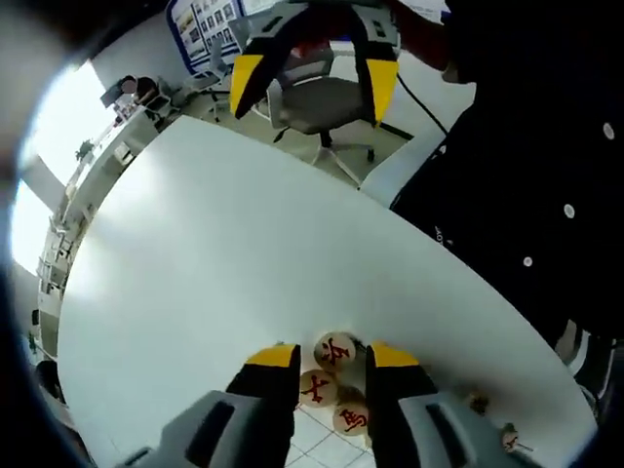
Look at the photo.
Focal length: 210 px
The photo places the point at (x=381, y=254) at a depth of 144 millimetres.
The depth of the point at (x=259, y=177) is 185 millimetres.
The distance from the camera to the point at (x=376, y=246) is 146 millimetres.
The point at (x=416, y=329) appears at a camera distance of 121 millimetres.
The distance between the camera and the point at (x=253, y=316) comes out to 134 millimetres.
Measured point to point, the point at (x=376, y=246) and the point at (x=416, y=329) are 65 millimetres apart.
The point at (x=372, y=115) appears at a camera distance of 92 millimetres.
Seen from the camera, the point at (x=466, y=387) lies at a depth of 97 millimetres.
